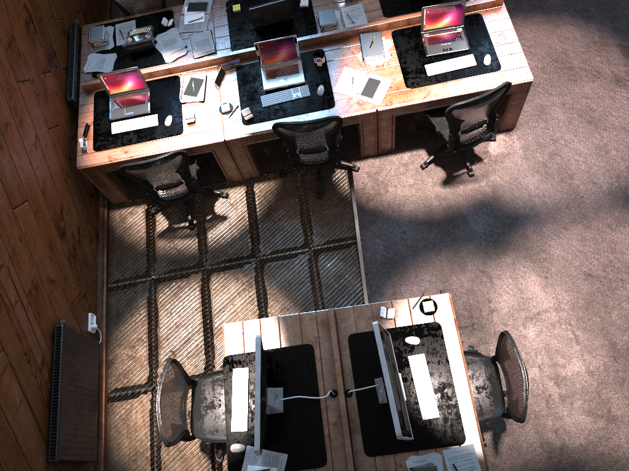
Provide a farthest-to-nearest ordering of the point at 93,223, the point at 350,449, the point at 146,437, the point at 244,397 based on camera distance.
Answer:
1. the point at 93,223
2. the point at 146,437
3. the point at 244,397
4. the point at 350,449

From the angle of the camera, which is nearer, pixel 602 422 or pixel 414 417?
pixel 414 417

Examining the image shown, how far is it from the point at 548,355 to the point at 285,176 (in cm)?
290

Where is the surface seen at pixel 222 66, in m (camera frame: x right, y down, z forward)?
(-0.86, -1.58, 5.09)

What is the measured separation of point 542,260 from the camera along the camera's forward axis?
4.80m

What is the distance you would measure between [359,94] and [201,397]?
2.89m

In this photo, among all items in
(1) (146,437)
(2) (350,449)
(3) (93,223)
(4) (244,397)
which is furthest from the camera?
(3) (93,223)

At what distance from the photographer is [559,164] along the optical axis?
515 centimetres

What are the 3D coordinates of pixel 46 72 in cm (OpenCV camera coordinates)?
(-242, -148, 491)

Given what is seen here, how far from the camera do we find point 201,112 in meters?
4.98

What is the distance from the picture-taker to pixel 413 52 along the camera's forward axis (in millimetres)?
4955

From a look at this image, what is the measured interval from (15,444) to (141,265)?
79.9 inches

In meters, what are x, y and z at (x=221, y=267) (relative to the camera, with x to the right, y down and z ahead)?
(-0.88, 0.30, 5.17)

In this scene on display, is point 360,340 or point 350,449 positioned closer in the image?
point 350,449

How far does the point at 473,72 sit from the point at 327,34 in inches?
54.1

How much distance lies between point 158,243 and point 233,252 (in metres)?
0.76

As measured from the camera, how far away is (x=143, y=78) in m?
5.02

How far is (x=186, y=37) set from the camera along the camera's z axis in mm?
5371

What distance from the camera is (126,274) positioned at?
5247 mm

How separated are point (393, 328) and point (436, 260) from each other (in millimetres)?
1167

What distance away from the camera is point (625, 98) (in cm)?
535

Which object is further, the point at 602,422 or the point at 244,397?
the point at 602,422

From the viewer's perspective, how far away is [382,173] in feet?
17.5
